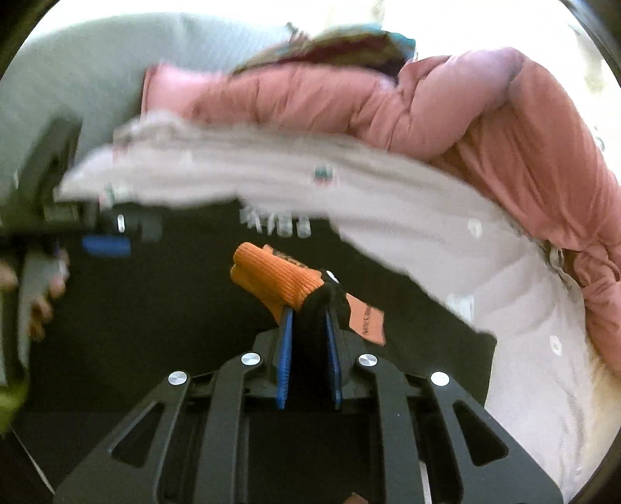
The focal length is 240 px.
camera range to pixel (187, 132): 51.8 cm.
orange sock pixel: (278, 277)
